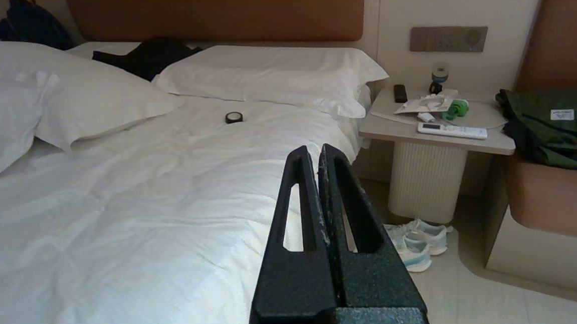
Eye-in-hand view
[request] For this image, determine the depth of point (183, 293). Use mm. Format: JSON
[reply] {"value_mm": 504}
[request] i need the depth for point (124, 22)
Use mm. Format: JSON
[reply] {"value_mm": 1735}
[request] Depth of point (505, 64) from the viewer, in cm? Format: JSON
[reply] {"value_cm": 119.2}
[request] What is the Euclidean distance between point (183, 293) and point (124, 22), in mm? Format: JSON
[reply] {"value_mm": 1715}
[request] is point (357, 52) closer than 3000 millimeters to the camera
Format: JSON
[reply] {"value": true}
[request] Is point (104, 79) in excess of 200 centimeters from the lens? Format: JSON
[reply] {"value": false}
